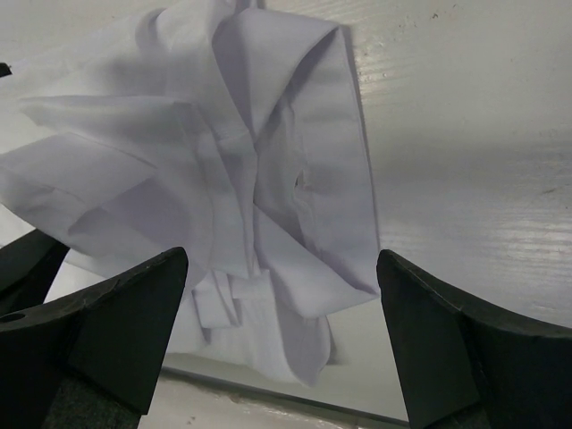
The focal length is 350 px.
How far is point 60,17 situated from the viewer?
0.24 meters

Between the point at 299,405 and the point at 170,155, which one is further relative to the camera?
the point at 299,405

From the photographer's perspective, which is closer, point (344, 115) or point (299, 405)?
point (344, 115)

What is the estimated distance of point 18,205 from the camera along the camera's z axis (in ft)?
0.63

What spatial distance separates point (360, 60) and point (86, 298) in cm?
15.8

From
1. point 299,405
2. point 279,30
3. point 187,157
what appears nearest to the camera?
point 279,30

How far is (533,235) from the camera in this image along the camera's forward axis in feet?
0.56

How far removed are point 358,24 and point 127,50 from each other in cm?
13.2

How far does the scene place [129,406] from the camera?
9.9 cm

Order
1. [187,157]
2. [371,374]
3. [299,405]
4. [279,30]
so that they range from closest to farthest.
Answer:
[279,30] < [187,157] < [371,374] < [299,405]

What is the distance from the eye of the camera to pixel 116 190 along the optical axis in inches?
8.06

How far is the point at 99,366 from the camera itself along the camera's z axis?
0.277ft

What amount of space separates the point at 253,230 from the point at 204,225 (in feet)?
0.10

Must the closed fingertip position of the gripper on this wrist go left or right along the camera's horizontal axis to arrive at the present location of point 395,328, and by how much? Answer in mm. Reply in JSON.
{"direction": "right", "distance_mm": 41}

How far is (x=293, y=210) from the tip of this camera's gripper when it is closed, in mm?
70

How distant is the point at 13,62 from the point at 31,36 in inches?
1.20

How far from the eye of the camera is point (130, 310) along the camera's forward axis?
0.327 feet

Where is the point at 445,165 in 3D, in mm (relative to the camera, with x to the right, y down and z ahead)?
(77, -23, 177)

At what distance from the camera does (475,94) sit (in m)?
0.16

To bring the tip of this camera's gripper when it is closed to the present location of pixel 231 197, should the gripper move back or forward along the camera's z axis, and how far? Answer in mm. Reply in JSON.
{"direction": "forward", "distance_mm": 59}

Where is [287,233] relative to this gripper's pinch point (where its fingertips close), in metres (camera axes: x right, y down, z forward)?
(0.002, -0.006, 0.065)

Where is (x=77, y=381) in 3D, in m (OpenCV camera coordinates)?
(-0.048, 0.037, 0.076)

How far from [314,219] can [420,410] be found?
126mm

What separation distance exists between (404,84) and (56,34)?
24.8 centimetres

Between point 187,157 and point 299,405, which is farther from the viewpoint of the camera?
point 299,405

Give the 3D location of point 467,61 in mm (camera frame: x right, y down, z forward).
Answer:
(79, -69, 158)

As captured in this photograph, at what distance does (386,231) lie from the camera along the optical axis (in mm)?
200
